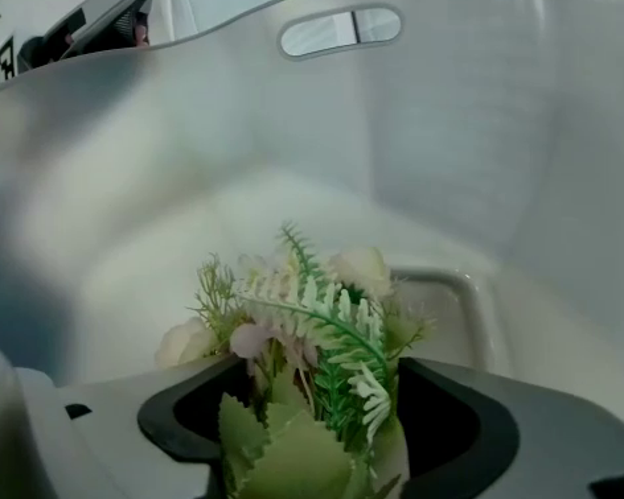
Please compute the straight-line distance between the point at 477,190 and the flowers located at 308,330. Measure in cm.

22.6 cm.

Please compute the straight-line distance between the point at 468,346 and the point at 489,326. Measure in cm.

3.0 cm.

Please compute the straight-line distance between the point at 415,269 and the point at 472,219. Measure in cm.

9.6 cm.

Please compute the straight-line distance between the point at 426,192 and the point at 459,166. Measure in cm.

5.8 cm.

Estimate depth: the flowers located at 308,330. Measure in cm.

9.5 cm.

